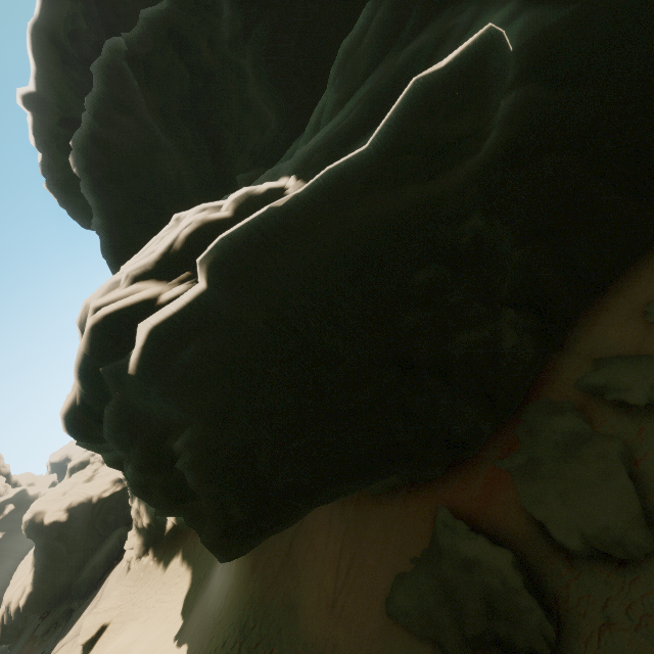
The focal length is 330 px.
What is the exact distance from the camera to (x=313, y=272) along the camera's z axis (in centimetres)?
562

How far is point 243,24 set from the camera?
18.5 m

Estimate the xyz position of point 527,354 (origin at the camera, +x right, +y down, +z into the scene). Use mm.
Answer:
(4761, 642, 7754)

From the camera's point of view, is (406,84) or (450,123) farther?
(406,84)

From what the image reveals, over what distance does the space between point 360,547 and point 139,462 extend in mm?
6434

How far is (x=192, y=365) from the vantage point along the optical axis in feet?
18.4

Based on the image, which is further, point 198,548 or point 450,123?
point 198,548

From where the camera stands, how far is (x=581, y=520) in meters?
6.23

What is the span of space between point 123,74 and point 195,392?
24.2 metres

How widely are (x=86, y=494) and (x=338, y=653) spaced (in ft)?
152

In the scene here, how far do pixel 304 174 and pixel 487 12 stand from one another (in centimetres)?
484

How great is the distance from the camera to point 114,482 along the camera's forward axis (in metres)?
42.6

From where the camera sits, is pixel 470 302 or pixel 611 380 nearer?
pixel 470 302

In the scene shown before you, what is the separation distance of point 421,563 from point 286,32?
76.3ft

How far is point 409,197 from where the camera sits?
542 centimetres

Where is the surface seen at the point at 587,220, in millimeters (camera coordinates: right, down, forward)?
(5881, -2415, 7395)

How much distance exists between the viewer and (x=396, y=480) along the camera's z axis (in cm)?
868

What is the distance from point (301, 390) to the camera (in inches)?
234

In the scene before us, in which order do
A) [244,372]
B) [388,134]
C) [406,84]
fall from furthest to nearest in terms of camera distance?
[406,84], [244,372], [388,134]

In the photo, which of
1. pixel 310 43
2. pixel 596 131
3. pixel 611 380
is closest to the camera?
pixel 596 131

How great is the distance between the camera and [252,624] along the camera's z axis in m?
12.1

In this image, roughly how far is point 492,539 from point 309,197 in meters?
7.89

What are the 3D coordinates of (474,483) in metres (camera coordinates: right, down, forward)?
(3.53, 3.75, 7.82)
